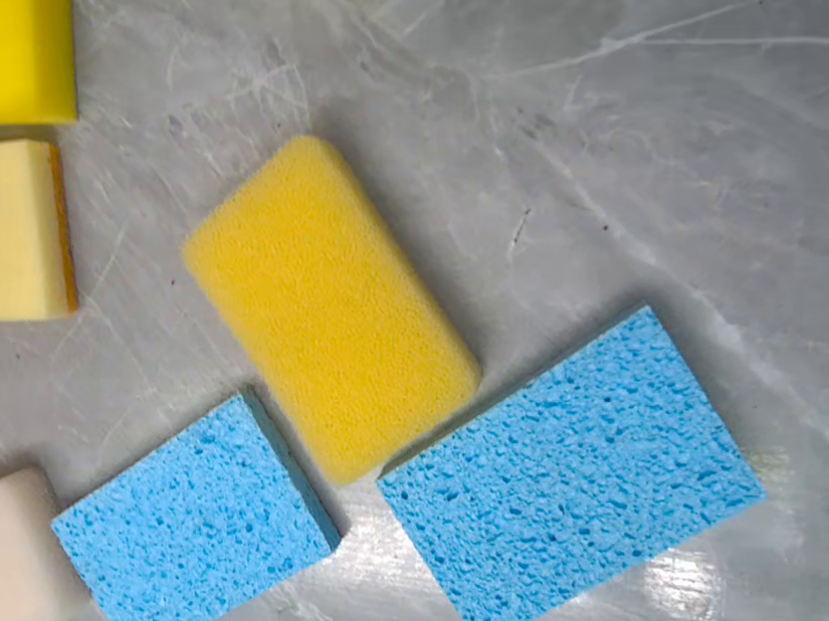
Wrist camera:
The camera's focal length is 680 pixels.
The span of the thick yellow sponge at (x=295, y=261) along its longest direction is 0.115 meters.
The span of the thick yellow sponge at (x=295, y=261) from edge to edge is 0.074 meters.
